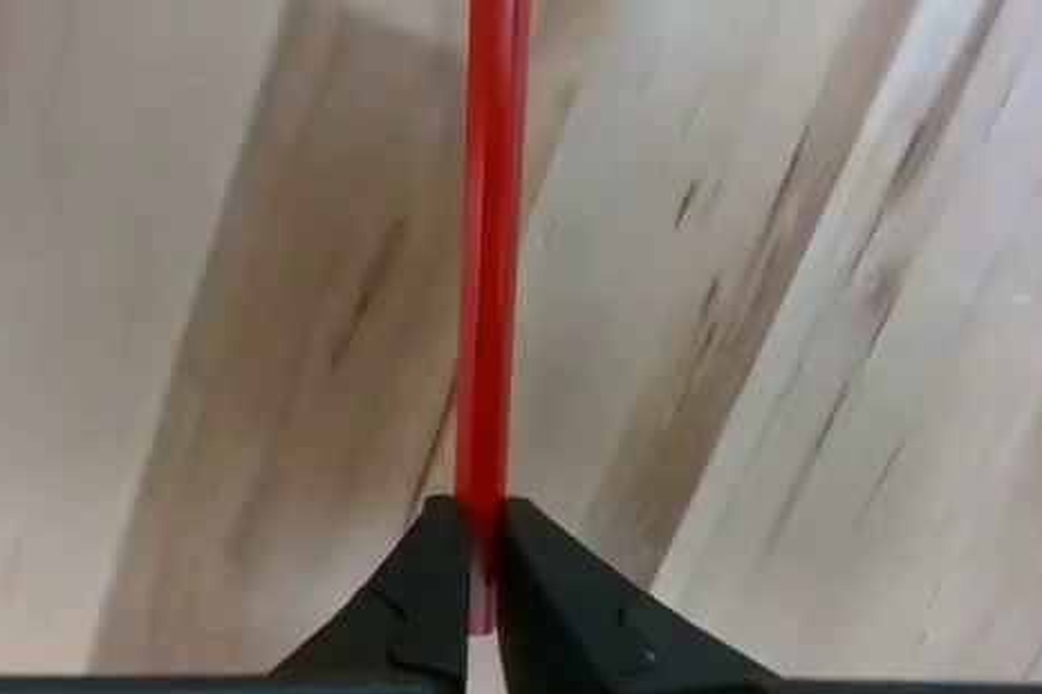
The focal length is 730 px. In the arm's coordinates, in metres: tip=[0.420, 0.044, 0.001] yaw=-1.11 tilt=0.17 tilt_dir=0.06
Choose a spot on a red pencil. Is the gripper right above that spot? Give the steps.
Red pencil: pixel (489, 249)
Spot straight below the gripper: (482, 510)
Error right in the picture: about -0.002 m
Error up in the picture: about 0.042 m
Picture right, in the arm's axes = (cos(yaw), sin(yaw)) = (cos(-1.11), sin(-1.11)) = (0.445, -0.896)
Picture up, in the arm's axes = (-sin(yaw), cos(yaw)) = (0.896, 0.445)
Move = error right * picture right + error up * picture up = -0.002 * (0.445, -0.896) + 0.042 * (0.896, 0.445) = (0.037, 0.020) m
New position = tip + move = (0.420, 0.044) + (0.037, 0.020) = (0.457, 0.064) m
Distance to move = sqrt(0.037^2 + 0.020^2) = 0.042 m
Lined up (within 0.02 m)? 0.042 >= 0.02, so no
